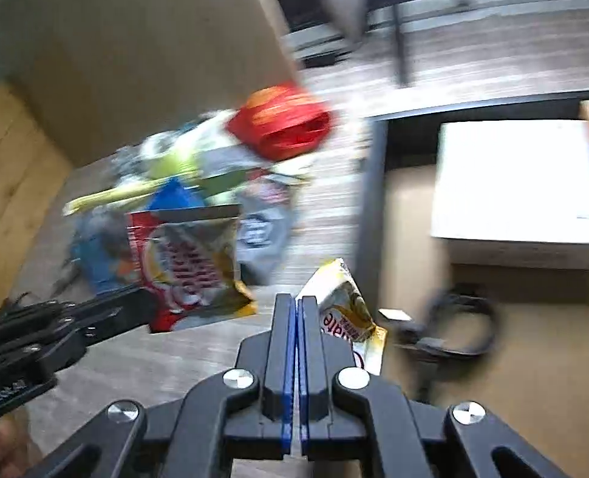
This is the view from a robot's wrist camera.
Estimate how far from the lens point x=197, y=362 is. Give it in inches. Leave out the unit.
12.5
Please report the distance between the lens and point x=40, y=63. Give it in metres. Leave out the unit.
0.538
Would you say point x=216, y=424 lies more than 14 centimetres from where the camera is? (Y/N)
N
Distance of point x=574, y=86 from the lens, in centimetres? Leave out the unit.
29.2
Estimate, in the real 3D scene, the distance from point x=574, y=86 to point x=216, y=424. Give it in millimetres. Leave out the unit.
435
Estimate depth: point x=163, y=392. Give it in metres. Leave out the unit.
0.313
